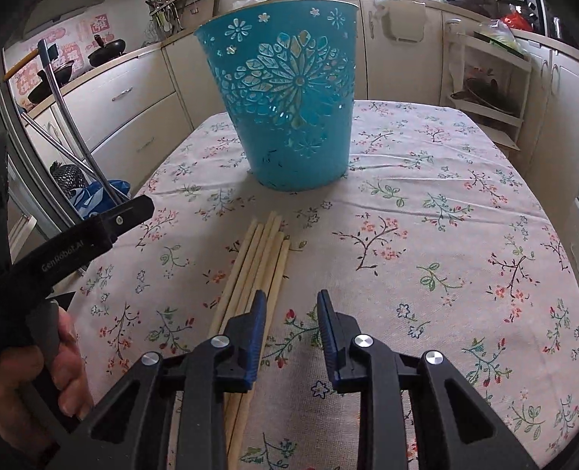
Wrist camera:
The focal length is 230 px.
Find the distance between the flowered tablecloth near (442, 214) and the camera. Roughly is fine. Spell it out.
six inches
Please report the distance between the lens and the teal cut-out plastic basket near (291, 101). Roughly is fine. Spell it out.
six inches
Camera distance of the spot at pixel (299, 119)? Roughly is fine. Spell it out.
six inches
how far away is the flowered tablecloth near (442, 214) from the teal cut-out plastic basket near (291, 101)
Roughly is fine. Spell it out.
six inches
